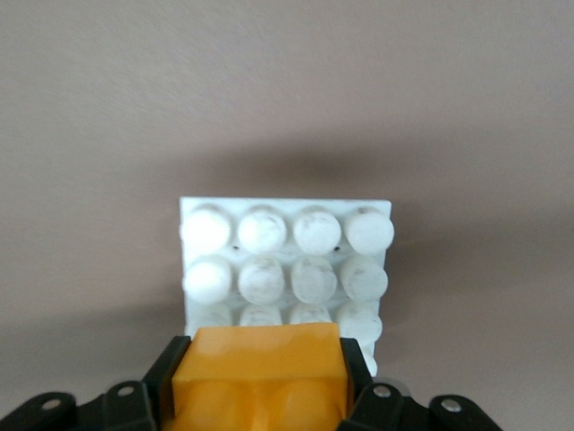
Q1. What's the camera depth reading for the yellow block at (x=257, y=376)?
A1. Somewhere near 12.3 cm.

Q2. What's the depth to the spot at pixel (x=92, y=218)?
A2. I'd say 21.7 cm.

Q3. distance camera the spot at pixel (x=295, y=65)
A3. Roughly 20.4 cm.

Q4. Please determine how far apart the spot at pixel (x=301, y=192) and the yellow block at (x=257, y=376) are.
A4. ~12.5 cm

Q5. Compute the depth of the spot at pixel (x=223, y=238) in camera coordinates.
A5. Maybe 20.7 cm.

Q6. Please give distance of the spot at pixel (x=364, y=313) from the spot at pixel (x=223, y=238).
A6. The distance is about 10.0 cm.

